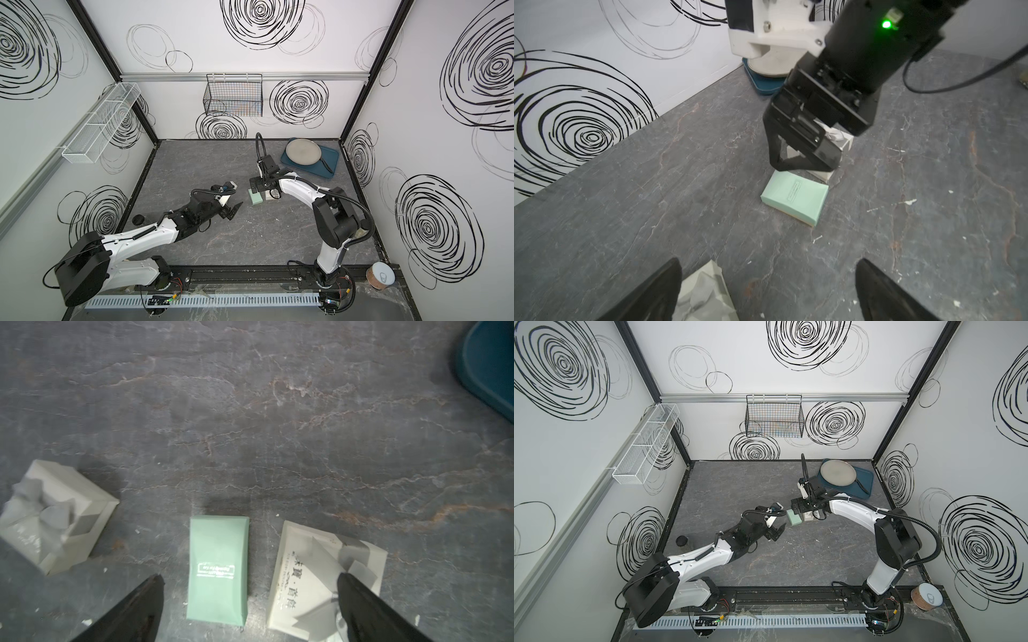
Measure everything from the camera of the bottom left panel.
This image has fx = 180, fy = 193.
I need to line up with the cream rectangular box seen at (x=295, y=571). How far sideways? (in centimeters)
It comes to 3.1 centimeters right.
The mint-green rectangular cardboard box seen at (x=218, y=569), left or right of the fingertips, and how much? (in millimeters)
Approximately 29 millimeters left.
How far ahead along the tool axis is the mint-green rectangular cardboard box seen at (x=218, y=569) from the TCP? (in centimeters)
4.1 centimeters ahead.
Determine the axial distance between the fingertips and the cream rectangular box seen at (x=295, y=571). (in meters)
Approx. 0.030 meters.
